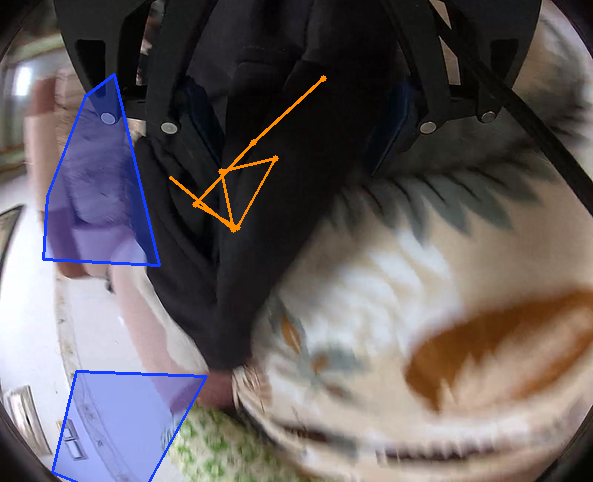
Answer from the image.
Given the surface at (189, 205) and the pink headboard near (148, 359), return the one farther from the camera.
The pink headboard near (148, 359).

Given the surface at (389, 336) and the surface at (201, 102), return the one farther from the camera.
The surface at (389, 336).

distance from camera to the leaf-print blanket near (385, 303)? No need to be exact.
12 cm.

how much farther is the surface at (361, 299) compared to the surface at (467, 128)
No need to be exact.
6 cm.

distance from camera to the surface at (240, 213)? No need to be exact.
11 cm.

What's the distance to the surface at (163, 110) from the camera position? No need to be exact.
6 cm.

